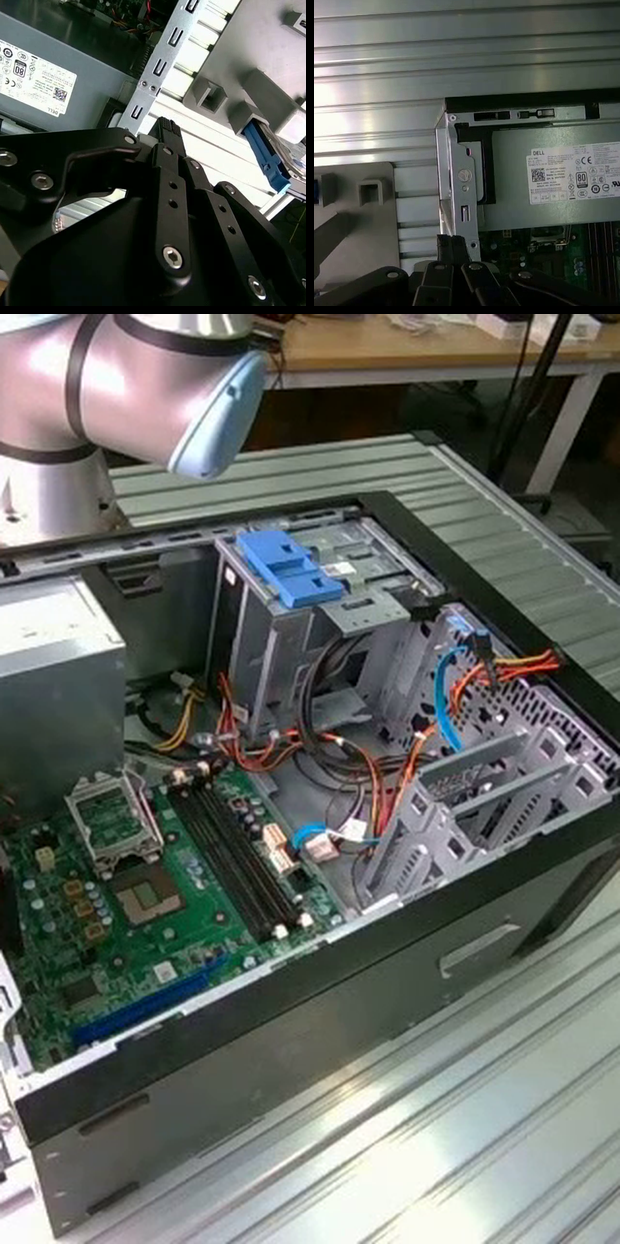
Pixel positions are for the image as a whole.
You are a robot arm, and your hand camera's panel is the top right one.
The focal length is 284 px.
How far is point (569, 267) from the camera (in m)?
0.356
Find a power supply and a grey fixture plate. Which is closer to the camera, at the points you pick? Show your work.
Power supply: at (559, 180), depth ~ 21.8 cm
Grey fixture plate: at (345, 252), depth ~ 36.1 cm
Compare the depths: 21.8 < 36.1
Closer: power supply
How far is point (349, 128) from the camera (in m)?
0.373
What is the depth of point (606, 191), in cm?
21.8
